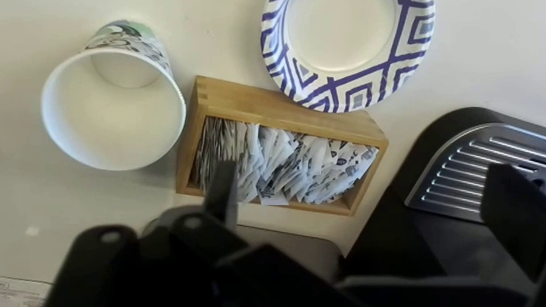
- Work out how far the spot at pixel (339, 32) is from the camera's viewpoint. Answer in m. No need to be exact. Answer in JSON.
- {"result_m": 0.41}
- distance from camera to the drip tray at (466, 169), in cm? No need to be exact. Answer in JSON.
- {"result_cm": 48}
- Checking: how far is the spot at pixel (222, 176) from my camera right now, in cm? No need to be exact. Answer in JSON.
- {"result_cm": 14}
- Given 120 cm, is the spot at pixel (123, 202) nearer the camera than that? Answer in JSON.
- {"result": true}
